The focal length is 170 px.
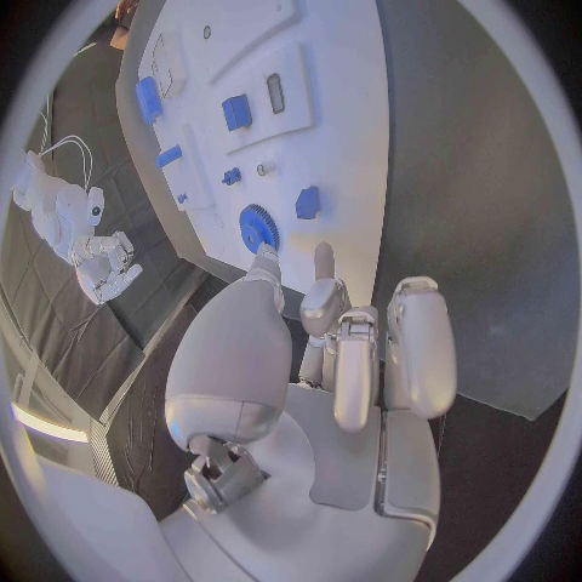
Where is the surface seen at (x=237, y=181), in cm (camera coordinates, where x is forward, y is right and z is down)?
(16.9, -6.5, -10.3)

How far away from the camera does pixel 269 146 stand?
4.95 inches

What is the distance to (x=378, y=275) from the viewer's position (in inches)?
5.68

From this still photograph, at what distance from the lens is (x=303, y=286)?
220mm

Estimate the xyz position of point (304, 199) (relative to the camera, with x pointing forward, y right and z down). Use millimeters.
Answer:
(120, 9, -58)

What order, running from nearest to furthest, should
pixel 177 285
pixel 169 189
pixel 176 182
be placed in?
pixel 176 182, pixel 169 189, pixel 177 285

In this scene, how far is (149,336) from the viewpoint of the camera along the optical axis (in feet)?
3.174

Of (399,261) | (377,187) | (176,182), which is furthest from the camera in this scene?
(176,182)

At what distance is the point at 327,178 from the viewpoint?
0.386ft

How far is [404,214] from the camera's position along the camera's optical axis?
0.102m

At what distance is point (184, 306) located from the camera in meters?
1.091

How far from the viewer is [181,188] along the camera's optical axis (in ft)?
0.766

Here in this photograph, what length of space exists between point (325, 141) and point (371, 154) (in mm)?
34

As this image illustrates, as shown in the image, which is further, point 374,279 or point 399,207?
point 374,279

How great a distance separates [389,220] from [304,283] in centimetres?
12.4

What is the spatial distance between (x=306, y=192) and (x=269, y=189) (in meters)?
0.053

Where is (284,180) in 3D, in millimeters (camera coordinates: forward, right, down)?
(141, -9, -84)

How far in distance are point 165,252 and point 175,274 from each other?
0.580 ft

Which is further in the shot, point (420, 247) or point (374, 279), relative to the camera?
point (374, 279)

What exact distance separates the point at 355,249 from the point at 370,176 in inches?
2.13

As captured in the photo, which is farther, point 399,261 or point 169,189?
point 169,189

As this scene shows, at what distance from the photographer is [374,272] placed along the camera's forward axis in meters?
0.141
